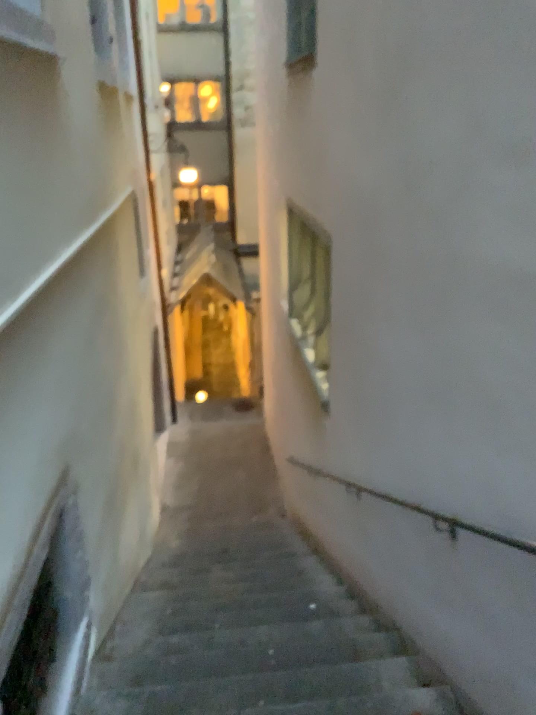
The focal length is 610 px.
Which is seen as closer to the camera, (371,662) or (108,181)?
(371,662)

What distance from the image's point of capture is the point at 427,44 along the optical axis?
7.65ft

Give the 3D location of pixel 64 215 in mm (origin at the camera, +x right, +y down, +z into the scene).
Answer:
(-1014, -673, 3031)

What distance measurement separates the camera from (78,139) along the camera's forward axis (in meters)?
3.42

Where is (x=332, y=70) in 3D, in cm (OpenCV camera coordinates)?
(42, -178, 385)

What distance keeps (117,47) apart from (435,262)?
151 inches

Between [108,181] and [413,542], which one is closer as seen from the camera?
[413,542]

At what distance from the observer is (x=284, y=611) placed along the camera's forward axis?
151 inches

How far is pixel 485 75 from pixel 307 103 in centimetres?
294

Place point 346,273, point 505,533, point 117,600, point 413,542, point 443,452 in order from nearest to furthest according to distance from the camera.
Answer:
point 505,533 < point 443,452 < point 413,542 < point 346,273 < point 117,600

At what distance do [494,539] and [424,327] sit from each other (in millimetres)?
921

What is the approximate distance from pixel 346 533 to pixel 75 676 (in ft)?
6.73

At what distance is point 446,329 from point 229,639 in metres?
2.21

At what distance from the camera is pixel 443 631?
2.53 m

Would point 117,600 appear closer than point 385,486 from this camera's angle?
No

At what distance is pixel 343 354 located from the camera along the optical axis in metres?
3.98

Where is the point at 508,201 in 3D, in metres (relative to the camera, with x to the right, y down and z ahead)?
(0.72, -0.44, 1.80)

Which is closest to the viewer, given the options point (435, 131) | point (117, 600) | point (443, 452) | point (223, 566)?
point (435, 131)

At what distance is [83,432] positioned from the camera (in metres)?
3.13

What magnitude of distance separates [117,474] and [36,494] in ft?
6.01

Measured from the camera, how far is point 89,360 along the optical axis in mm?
3299

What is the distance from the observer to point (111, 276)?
14.0 feet

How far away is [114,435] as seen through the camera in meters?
4.07
